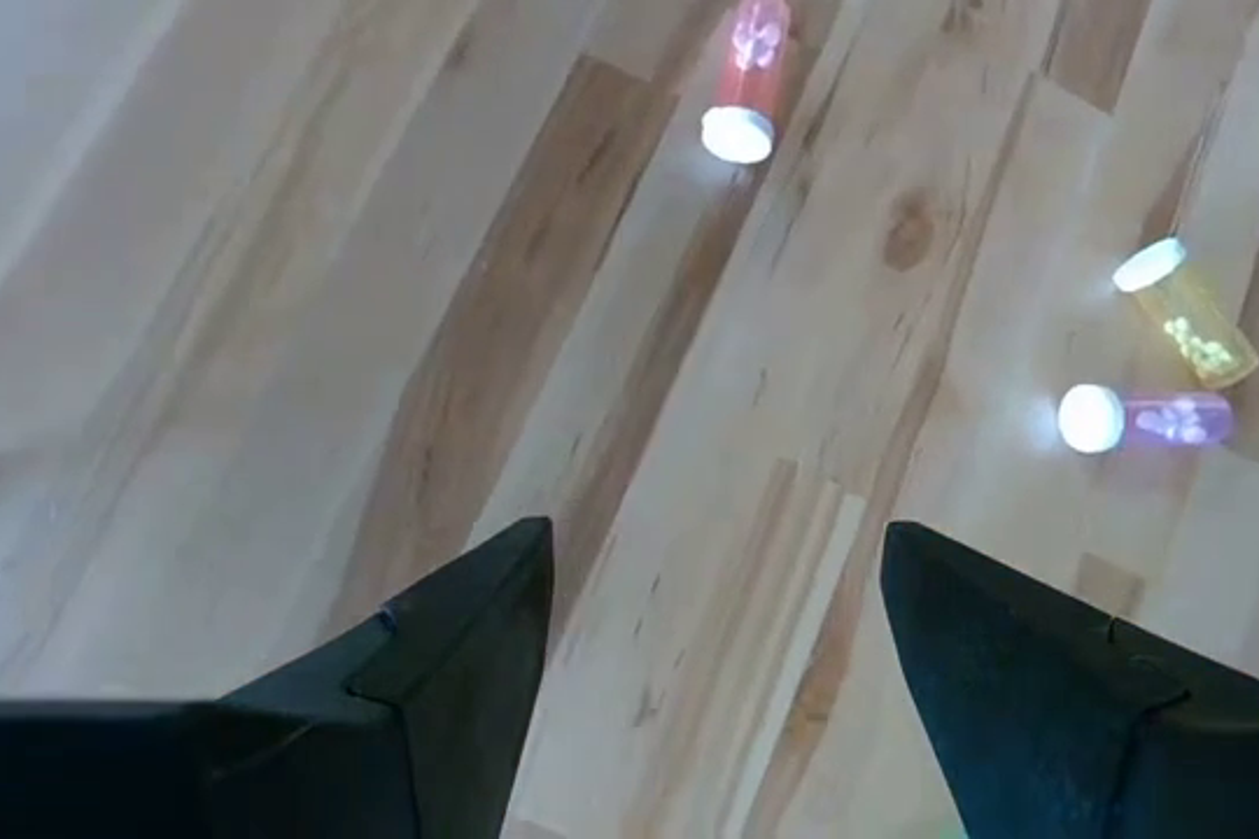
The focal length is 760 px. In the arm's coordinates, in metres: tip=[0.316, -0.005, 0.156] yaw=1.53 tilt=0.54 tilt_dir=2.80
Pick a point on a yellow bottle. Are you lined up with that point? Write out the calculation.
Yellow bottle: at (1155, 278)
Going straight down, the gripper lands at: (615, 553)
Error right in the picture ≈ 0.229 m
Error up in the picture ≈ 0.113 m
Picture right, in the arm's axes = (cos(yaw), sin(yaw)) = (cos(1.53), sin(1.53)) = (0.041, 0.999)
Picture up, in the arm's axes = (-sin(yaw), cos(yaw)) = (-0.999, 0.041)
Move = error right · picture right + error up · picture up = 0.229 · (0.041, 0.999) + 0.113 · (-0.999, 0.041) = (-0.103, 0.233) m
New position = tip + move = (0.316, -0.005) + (-0.103, 0.233) = (0.213, 0.228) m
Distance to move = √((-0.103)² + 0.233²) = 0.255 m
Lined up (within 0.02 m)? 0.255 ≥ 0.02, so no
